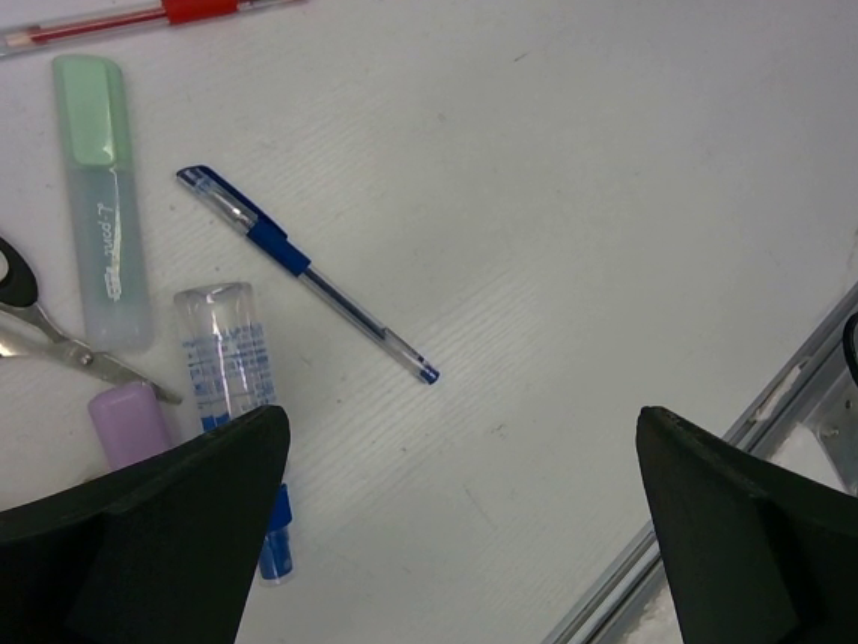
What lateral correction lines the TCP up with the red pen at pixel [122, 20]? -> 0.143 metres to the left
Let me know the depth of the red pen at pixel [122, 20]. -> ~0.239 metres
